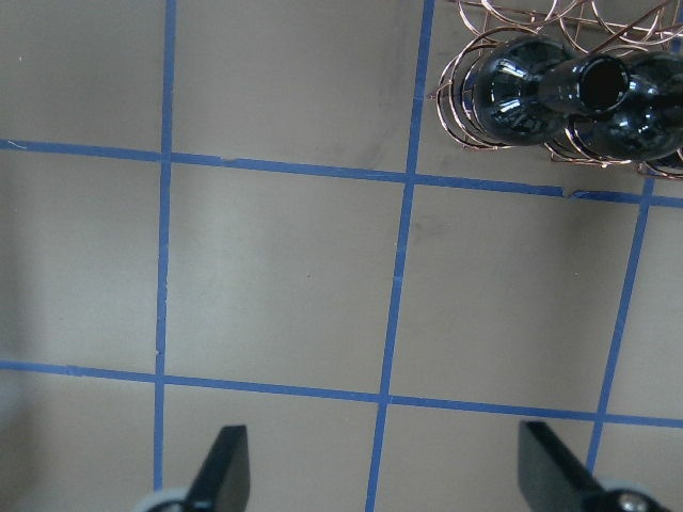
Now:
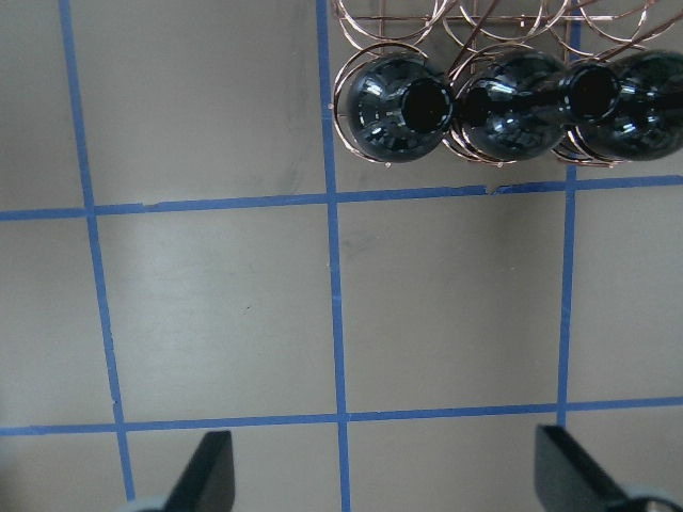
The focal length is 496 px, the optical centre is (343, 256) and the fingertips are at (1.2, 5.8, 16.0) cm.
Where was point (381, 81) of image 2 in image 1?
[519, 62]
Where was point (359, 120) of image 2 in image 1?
[489, 96]
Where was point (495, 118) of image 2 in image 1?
[623, 115]
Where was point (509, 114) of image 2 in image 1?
[648, 110]
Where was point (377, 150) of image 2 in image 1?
[497, 129]
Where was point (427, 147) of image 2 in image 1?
[545, 135]
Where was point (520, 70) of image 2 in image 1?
[653, 71]
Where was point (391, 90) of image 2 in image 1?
[533, 72]
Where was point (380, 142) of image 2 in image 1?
[504, 121]
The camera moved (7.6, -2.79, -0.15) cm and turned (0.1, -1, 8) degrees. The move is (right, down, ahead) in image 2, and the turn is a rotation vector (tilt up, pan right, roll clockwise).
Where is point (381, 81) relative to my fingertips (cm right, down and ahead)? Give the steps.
In image 1: (519, 62)
Lens distortion: small
With the camera's turn undone = (519, 62) rotated by (-0.1, 1, -8) degrees = (500, 39)
Shift in x = 500 - 381 = 119 px
Pixels from centre = 500 - 343 = 157 px
Depth = (focal length * move right - pixels from centre * move ahead) / shift = (496 * 7.6 - 157 * (-0.15)) / 119 = (3769.6 - (-23.55)) / 119 = 3793.15 / 119 = 31.9 cm
Right of the camera = (x - centre x) * depth / focal length = (381 - 343) * 31.9 / 496 = 2.4 cm
Down from the camera = (y - centre y) * depth / focal length = (81 - 256) * 31.9 / 496 = -11.3 cm
From the fingertips = (right, down, depth) - fingertips = (2.4, -11.3, 31.9) - (1.2, 5.8, 16.0) = (1.2, -17.1, 15.9) cm
Between the fingers? no
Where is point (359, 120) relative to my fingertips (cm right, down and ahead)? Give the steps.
In image 1: (489, 96)
Lens distortion: small
With the camera's turn undone = (489, 96) rotated by (-0.1, 1, -8) degrees = (475, 77)
Shift in x = 475 - 359 = 116 px
Pixels from centre = 475 - 343 = 132 px
Depth = (focal length * move right - pixels from centre * move ahead) / shift = (496 * 7.6 - 132 * (-0.15)) / 116 = (3769.6 - (-19.8)) / 116 = 3789.4 / 116 = 32.7 cm
Right of the camera = (x - centre x) * depth / focal length = (359 - 343) * 32.7 / 496 = 1.1 cm
Down from the camera = (y - centre y) * depth / focal length = (120 - 256) * 32.7 / 496 = -9.0 cm
From the fingertips = (right, down, depth) - fingertips = (1.1, -9.0, 32.7) - (1.2, 5.8, 16.0) = (-0.1, -14.8, 16.7) cm
Between the fingers? no
